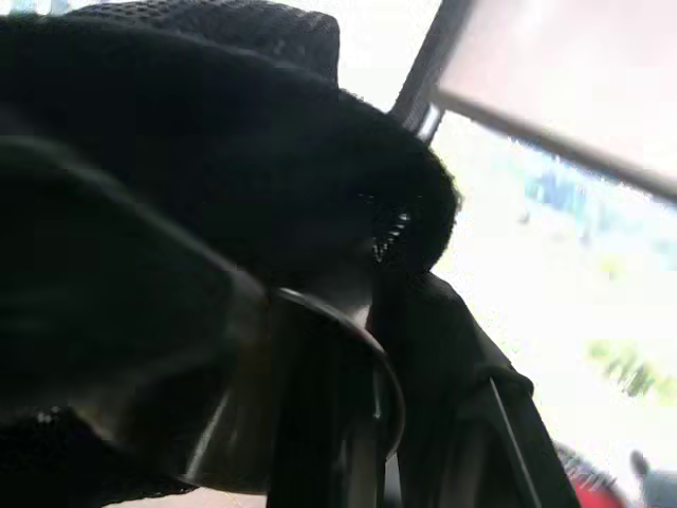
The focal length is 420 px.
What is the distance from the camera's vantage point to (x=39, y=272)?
59 mm

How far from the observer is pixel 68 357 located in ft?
0.20

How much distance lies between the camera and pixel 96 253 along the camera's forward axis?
63 millimetres

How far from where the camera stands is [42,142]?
67mm

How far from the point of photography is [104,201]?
0.07 meters

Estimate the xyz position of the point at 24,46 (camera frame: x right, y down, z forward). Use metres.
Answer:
(-0.045, -0.030, 0.060)

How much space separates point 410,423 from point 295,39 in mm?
87

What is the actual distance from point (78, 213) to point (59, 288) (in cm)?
1.2

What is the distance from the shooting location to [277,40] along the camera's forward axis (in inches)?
3.79

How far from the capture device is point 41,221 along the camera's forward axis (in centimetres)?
5.9

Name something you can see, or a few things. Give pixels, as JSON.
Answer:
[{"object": "cup", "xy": [285, 392]}]

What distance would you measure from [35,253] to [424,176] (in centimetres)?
6.2

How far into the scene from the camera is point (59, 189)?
2.54 inches

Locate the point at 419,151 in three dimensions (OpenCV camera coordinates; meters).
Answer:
(0.015, -0.017, 0.071)

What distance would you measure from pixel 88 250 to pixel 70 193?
11 millimetres
